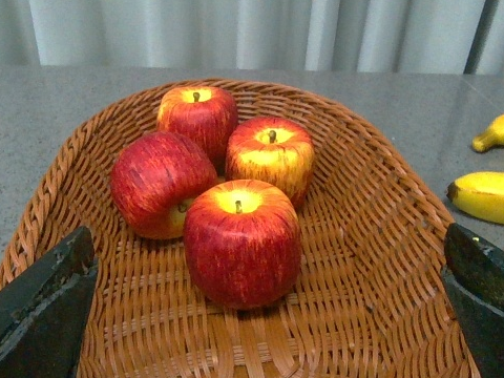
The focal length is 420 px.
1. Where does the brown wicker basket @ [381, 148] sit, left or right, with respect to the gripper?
right
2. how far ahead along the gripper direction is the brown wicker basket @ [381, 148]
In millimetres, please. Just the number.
181
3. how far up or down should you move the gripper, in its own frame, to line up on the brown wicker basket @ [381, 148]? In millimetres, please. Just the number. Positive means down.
85
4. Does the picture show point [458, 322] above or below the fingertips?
below
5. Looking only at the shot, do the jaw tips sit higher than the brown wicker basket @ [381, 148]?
no
